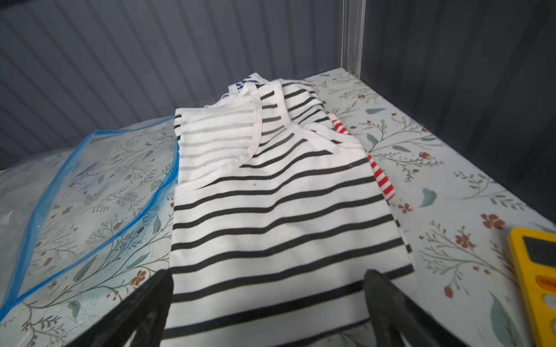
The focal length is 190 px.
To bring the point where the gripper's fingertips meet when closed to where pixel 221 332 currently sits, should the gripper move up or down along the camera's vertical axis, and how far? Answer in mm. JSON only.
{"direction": "down", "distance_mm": 41}

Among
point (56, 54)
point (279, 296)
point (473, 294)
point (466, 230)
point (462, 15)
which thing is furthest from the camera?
point (56, 54)

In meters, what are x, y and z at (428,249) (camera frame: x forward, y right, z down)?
(0.179, 0.146, 0.068)

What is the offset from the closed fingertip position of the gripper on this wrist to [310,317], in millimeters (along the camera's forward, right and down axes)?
(26, 25, 35)

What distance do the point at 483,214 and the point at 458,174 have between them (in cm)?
5.0

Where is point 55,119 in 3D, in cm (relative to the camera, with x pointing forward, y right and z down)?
(51.0, -56.3, -12.3)

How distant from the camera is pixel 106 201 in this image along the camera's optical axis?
32.7cm

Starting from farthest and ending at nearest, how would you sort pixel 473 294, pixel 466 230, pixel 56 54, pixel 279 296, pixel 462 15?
1. pixel 56 54
2. pixel 462 15
3. pixel 466 230
4. pixel 473 294
5. pixel 279 296

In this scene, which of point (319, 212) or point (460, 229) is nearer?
point (319, 212)

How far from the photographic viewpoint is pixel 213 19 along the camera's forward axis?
16.98 inches

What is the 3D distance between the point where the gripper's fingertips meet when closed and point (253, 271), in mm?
44

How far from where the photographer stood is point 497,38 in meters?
0.221

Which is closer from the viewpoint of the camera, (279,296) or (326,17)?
(279,296)

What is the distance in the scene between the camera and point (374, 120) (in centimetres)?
32.2

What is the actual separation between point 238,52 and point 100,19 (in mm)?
284

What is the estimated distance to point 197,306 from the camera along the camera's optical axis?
4.97 inches

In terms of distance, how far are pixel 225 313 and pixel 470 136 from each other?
36.4cm

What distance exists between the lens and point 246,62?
496 mm

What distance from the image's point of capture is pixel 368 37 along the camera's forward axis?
444 mm

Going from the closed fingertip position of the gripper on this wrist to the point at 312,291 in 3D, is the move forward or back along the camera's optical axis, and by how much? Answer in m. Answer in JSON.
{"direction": "forward", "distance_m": 0.031}

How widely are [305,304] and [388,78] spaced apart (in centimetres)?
44.9

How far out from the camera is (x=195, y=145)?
229mm

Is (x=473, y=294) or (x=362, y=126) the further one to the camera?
(x=362, y=126)

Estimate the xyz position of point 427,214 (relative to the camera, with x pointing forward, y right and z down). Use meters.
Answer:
(0.201, 0.163, 0.043)

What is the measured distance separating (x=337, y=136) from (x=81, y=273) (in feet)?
1.132

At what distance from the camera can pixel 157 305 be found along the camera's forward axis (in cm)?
8.3

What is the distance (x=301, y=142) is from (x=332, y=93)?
0.266 m
